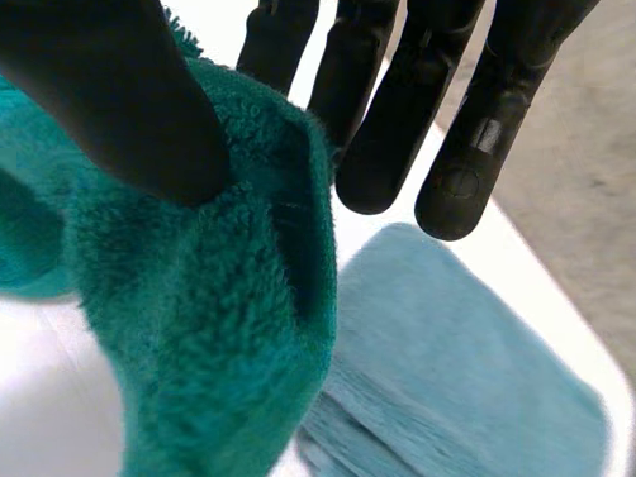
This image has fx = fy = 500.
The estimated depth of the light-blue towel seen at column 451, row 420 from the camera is 26.3 centimeters.
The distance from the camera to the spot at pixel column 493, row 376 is 32.0 centimeters.
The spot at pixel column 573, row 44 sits 54.7 centimeters from the camera.
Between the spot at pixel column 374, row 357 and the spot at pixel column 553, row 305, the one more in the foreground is the spot at pixel column 374, row 357.
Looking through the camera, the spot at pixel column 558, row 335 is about 56.6 centimeters away.
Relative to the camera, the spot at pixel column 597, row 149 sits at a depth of 56.7 centimeters.
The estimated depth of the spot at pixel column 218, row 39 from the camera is 44.1 centimeters.
